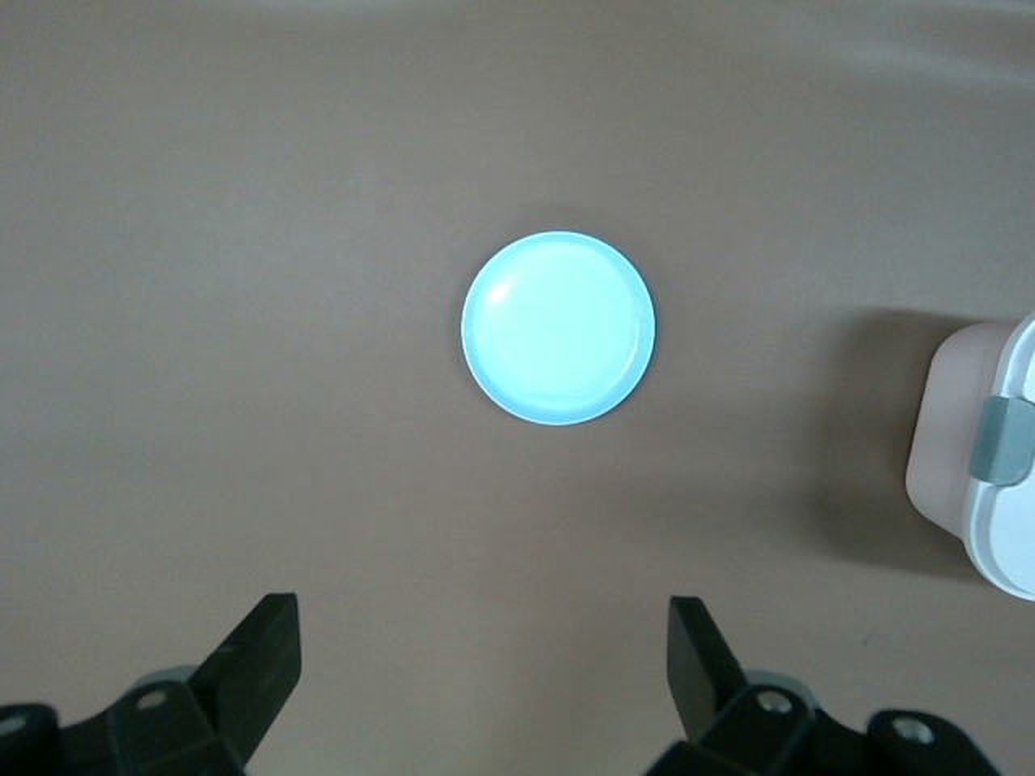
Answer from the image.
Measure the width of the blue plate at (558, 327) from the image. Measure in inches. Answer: 7.4 in
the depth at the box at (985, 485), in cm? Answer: 47.2 cm
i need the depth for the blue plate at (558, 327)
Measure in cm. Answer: 61.6 cm
